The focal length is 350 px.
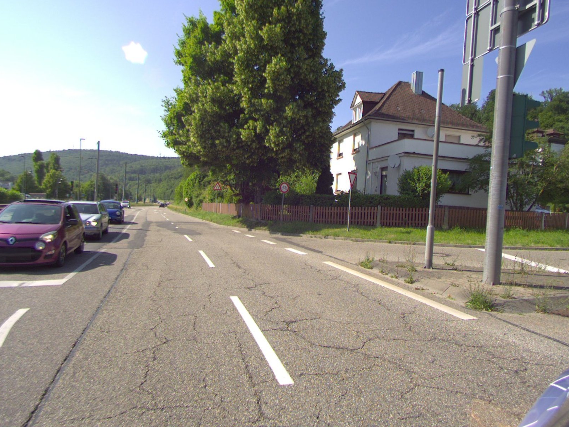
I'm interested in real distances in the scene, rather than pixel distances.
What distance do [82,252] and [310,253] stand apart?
6.83 metres

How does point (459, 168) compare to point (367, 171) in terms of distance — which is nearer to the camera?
point (459, 168)

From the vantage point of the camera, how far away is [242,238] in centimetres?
1535

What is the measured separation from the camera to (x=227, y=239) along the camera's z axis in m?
14.9

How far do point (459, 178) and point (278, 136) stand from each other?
12798 mm

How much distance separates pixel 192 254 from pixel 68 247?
319 centimetres

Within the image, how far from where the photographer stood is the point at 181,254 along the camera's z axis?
403 inches

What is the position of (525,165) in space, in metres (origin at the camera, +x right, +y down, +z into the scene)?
(13.81, -2.66, 20.47)

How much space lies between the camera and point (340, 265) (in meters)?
8.82

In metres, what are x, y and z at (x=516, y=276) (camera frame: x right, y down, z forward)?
(4.33, 1.13, 6.67)

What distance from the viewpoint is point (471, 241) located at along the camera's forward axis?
558 inches

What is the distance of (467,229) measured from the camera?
17.5m

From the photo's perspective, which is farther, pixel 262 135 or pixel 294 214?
pixel 294 214

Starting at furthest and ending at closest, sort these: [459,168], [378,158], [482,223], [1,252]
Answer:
[378,158], [459,168], [482,223], [1,252]

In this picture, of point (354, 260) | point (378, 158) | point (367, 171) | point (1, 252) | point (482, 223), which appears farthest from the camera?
point (367, 171)

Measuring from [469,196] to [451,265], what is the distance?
16663 mm

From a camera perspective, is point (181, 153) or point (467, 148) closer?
point (181, 153)

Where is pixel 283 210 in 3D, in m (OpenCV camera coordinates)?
(-0.04, -0.15, 20.55)

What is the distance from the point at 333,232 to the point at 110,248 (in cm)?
958

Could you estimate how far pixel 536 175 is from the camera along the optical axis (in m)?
21.3

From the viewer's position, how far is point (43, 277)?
22.6 feet

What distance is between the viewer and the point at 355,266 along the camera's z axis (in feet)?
28.8

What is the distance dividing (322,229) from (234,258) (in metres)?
8.43
